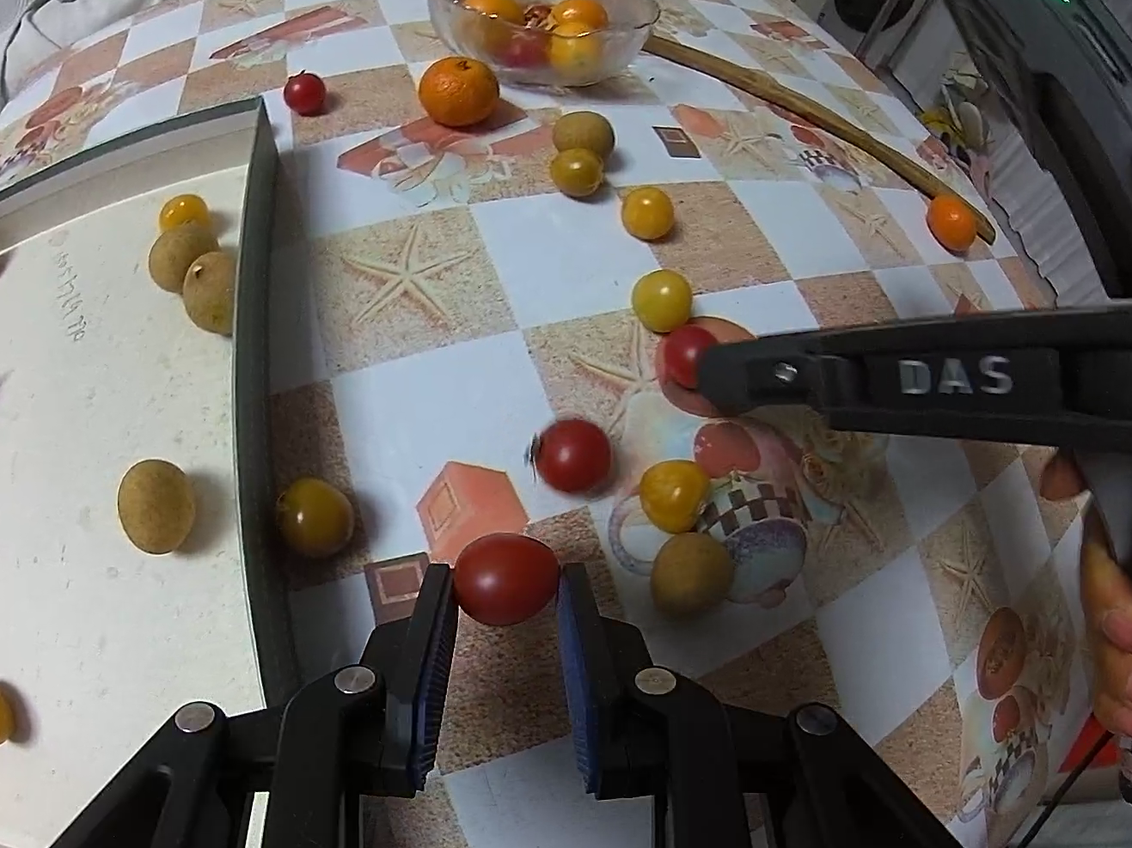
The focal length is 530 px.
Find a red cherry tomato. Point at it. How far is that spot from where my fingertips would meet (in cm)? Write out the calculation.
Where the fingertips would meet: at (506, 581), depth ≈ 13.1 cm
Red cherry tomato: at (504, 576), depth ≈ 11.0 cm
Ahead = object depth − fingertip depth = 11.0 − 13.1 = -2.1 cm
Right of the fingertips ≈ 0.0 cm
Down from the fingertips ≈ -0.7 cm
Total distance = √(ahead² + right² + down²) = √((-2.1)² + 0.0² + (-0.7)²) = 2.2 cm
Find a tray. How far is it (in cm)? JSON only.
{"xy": [98, 374], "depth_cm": 15.2}
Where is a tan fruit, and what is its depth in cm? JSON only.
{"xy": [208, 289], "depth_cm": 14.4}
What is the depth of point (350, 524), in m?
0.14
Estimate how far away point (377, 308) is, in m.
0.18
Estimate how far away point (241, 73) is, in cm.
22.6
